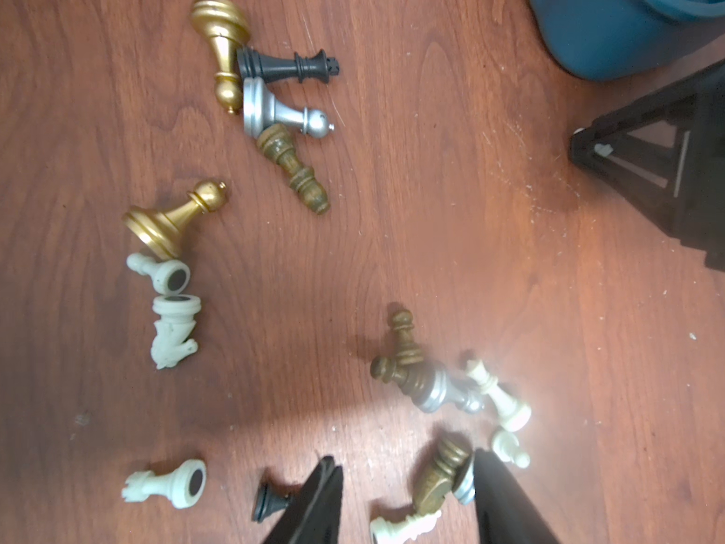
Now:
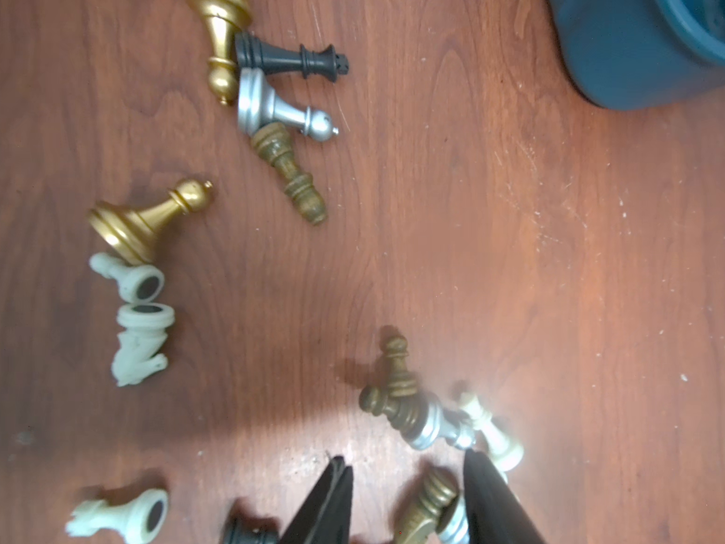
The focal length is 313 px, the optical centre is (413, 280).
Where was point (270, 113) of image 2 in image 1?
[272, 116]
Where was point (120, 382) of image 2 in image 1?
[159, 365]
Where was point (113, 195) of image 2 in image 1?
[142, 202]
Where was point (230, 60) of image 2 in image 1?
[234, 73]
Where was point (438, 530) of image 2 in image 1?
[453, 489]
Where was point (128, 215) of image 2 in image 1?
[157, 216]
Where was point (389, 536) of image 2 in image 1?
[408, 499]
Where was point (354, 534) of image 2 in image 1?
[374, 499]
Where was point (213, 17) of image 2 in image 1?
[216, 37]
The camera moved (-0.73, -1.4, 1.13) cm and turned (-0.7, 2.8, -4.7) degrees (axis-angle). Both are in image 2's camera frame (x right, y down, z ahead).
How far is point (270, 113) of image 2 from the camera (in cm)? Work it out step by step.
Match in image 1: (272, 116)
Lens distortion: small, but non-square pixels can throw off triangulation
Estimated depth ≈ 13.4 cm
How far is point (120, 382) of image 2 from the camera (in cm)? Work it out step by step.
Match in image 1: (159, 365)
Lens distortion: small
Without the rotation = (159, 365) rotated by (0.7, -2.8, 4.7) degrees = (127, 342)
Disparity in y = 342 − 382 = -40 px
Pixels from centre = 342 − 280 = 62 px
Depth = (focal length × move down − pixels from centre × move ahead) ÷ disparity = (313 × (-1.4) − 62 × 1.13) ÷ (-40) = (-438.2 − 70.06) ÷ (-40) = -508.26 ÷ (-40) = 12.7 cm
